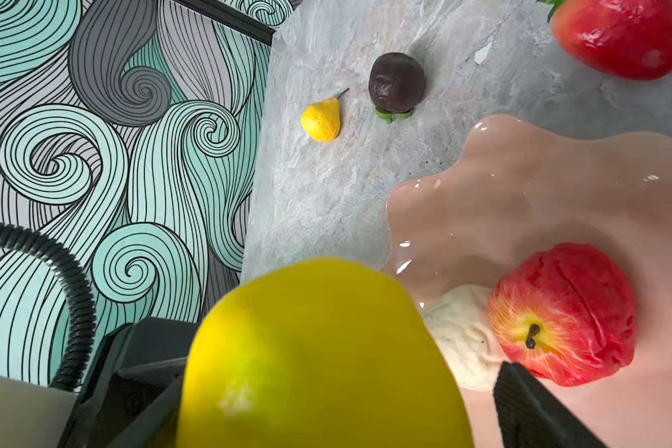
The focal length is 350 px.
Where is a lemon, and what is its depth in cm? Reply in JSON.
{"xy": [314, 372], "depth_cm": 6.5}
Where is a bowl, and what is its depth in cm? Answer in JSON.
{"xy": [542, 188], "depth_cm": 23.5}
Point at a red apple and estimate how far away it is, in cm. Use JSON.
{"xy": [563, 312], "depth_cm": 17.1}
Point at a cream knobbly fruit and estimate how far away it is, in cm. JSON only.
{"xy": [461, 339], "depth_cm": 21.9}
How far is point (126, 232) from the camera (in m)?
0.659
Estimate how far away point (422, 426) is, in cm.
6.3
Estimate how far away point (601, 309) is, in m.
0.169
